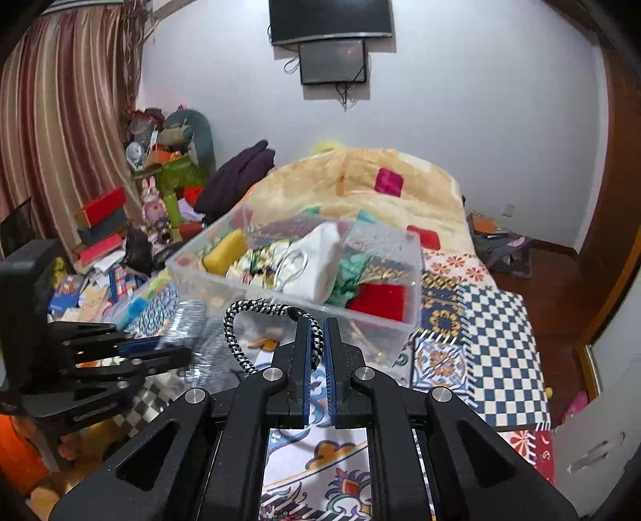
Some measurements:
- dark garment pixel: (236, 171)
